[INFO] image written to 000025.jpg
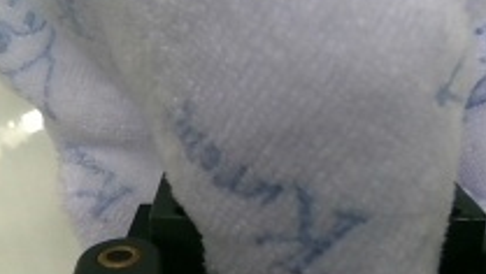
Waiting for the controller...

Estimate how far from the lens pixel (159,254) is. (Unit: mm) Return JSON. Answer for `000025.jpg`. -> {"answer_mm": 76}
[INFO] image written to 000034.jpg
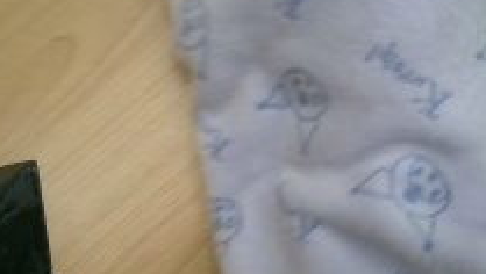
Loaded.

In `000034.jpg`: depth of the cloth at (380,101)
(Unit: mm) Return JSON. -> {"answer_mm": 150}
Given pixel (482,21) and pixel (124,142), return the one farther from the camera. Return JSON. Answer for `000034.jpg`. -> {"answer": "pixel (124,142)"}
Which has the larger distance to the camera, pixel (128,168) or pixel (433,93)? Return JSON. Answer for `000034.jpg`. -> {"answer": "pixel (128,168)"}
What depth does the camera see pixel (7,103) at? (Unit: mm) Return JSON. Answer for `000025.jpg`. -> {"answer_mm": 136}
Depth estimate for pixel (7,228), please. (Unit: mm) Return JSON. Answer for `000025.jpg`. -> {"answer_mm": 136}
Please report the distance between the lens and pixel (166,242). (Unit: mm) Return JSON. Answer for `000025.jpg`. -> {"answer_mm": 76}
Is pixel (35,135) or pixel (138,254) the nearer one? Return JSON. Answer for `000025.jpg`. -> {"answer": "pixel (138,254)"}
